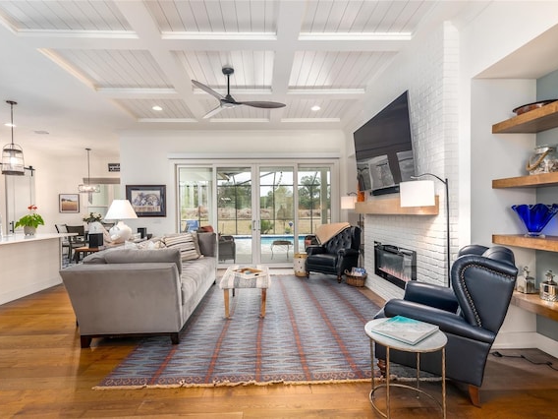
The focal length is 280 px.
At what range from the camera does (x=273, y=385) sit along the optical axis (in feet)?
6.69

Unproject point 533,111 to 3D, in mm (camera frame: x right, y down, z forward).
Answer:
(1871, -719, 2136)

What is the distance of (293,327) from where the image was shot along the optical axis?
118 inches

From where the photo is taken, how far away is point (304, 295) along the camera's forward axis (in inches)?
161

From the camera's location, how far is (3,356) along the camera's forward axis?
7.88 ft

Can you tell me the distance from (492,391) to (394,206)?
190cm

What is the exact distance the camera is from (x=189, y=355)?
242cm

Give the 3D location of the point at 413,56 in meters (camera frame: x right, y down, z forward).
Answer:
(1.45, -1.66, 3.10)

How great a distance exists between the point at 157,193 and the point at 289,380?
478 cm

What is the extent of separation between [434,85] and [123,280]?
3.44 m

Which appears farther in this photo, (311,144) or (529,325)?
(311,144)

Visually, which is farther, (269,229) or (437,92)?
(269,229)

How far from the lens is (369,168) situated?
394 centimetres

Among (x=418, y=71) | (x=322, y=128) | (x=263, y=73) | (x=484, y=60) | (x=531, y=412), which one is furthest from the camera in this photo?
(x=322, y=128)

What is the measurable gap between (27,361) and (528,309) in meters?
4.09

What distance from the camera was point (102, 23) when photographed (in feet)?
8.35

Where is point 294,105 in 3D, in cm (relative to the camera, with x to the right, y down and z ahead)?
(25, -172, 468)

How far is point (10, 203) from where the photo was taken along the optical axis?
6.76m

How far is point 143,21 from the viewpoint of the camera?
7.96 ft

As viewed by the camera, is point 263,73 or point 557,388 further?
point 263,73

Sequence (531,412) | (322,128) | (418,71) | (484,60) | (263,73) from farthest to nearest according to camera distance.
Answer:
1. (322,128)
2. (263,73)
3. (418,71)
4. (484,60)
5. (531,412)

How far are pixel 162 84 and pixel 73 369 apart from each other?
3.43 meters

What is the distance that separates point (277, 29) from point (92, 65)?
7.49 feet
